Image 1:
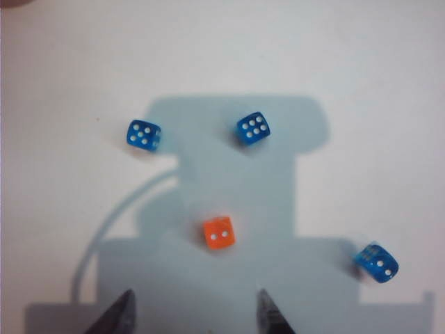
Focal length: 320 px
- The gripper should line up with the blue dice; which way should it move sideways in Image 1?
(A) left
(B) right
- B
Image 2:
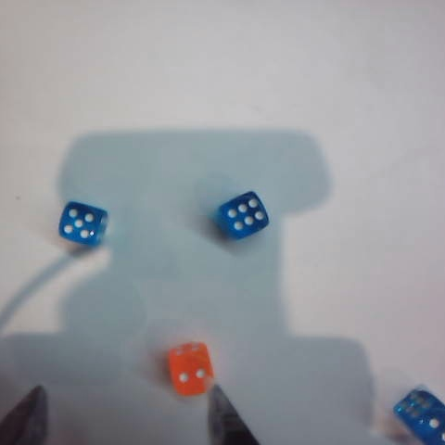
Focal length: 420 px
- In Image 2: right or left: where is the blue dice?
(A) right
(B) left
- B
